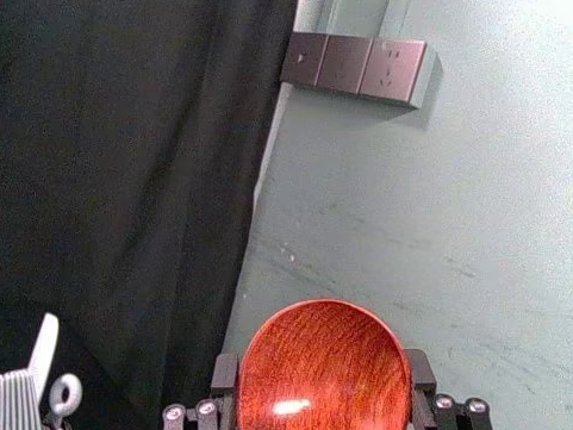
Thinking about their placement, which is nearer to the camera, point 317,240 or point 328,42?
point 328,42

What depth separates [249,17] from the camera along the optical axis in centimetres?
79.1

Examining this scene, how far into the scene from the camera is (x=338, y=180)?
77.5 cm

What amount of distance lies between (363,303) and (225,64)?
0.46m

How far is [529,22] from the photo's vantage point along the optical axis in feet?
1.90

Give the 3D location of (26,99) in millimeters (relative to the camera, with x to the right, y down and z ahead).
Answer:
(-383, -171, 683)

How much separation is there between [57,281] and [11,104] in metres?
0.30

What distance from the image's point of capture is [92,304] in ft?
2.77

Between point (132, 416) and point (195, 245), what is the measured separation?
1.116 ft

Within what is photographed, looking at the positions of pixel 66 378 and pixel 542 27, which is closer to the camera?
pixel 66 378

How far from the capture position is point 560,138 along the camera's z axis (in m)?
0.56

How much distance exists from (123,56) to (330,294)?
506 millimetres

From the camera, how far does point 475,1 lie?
2.049ft

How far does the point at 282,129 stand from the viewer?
866mm

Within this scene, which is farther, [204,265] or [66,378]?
[204,265]

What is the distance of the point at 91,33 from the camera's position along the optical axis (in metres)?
0.69

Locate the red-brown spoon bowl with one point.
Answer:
(322, 385)

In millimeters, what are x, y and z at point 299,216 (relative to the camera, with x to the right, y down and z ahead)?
(23, 2, 831)
